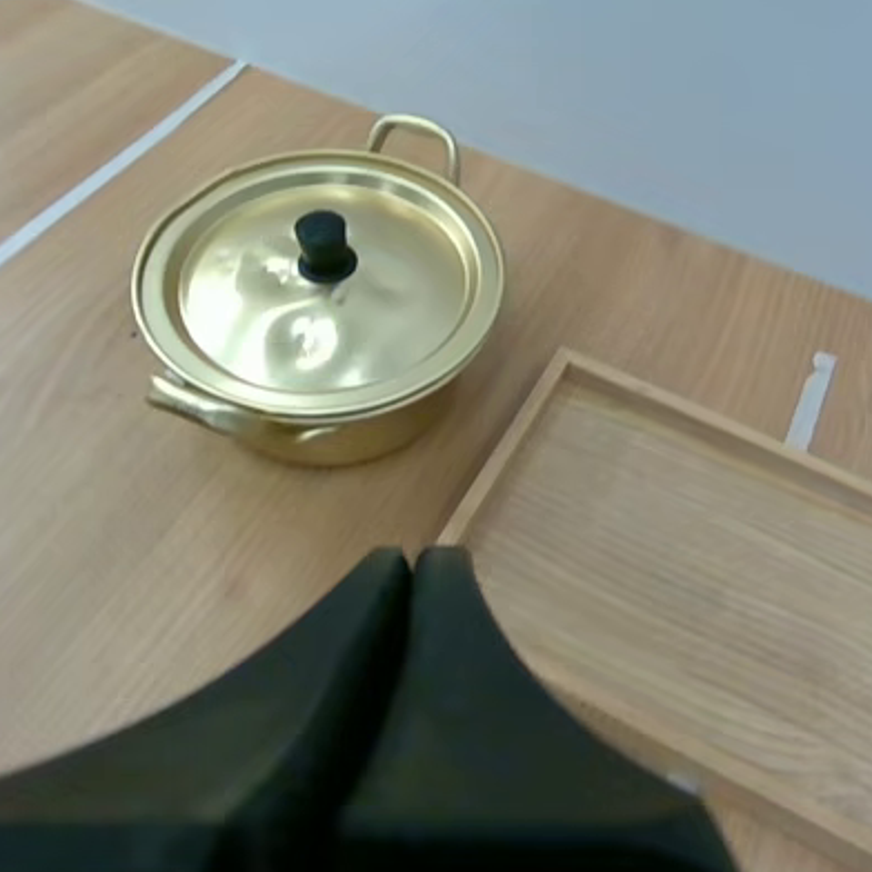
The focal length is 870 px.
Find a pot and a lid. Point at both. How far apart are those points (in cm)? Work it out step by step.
Pot: pixel (337, 439), depth ≈ 38.4 cm
Lid: pixel (268, 301), depth ≈ 38.6 cm
Offset in the image plane ≈ 6.9 cm
Depth offset = 38.6 - 38.4 = 0.2 cm
Total distance = √(offset in the image plane² + depth offset²) = √(6.9² + 0.2²) = 6.9 cm
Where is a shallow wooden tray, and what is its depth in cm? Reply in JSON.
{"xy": [777, 612], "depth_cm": 37.9}
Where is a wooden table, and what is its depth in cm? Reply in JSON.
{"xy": [1, 479], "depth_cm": 39.9}
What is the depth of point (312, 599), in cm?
37.5
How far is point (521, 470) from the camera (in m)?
0.41
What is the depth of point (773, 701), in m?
0.35
